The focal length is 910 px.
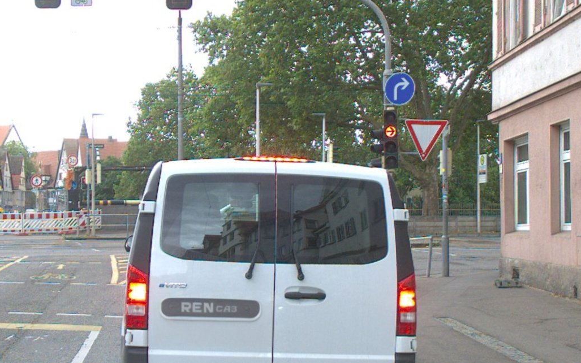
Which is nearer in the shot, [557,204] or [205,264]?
[205,264]

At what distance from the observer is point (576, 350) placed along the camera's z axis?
10.4 m

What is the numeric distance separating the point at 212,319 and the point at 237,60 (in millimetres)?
39223

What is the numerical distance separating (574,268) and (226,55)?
3708 centimetres

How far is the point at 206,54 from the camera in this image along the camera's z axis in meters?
45.4

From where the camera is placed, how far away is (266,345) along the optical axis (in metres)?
5.41

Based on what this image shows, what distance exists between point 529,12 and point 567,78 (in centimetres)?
260

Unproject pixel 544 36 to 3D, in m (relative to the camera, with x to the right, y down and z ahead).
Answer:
(4.52, -2.47, 16.85)

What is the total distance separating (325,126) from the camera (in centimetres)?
4958

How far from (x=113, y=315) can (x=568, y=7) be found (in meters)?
8.87

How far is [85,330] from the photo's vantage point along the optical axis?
1142cm

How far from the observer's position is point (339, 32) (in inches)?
1689

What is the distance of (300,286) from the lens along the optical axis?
5.43 metres

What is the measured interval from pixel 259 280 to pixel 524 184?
14.9 metres

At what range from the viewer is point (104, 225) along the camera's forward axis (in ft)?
155

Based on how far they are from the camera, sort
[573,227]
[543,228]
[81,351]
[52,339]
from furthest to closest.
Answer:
[543,228]
[573,227]
[52,339]
[81,351]

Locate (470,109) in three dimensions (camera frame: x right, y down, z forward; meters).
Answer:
(9.70, -3.69, 50.53)

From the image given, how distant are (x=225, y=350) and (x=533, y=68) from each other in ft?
44.0

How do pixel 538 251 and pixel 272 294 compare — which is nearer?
pixel 272 294

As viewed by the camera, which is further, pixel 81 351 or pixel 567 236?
pixel 567 236

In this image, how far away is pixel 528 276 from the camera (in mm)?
18003

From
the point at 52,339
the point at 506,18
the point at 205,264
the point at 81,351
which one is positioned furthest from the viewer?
the point at 506,18

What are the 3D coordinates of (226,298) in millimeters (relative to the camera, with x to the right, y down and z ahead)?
(-386, 662, 5405)
